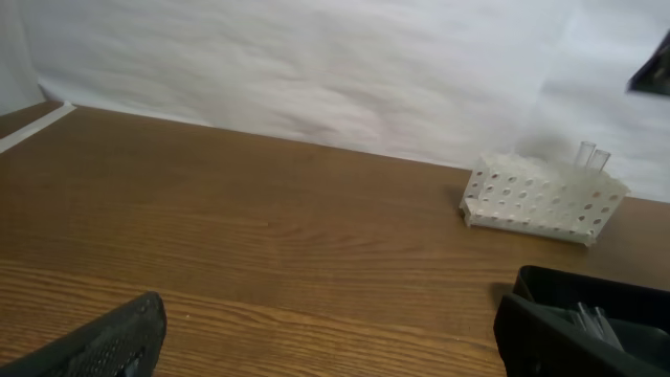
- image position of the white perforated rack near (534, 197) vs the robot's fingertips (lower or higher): higher
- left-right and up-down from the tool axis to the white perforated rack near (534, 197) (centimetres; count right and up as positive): (25.3, -13.6)
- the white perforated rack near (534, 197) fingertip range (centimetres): 44.7
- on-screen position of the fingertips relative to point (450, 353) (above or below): above
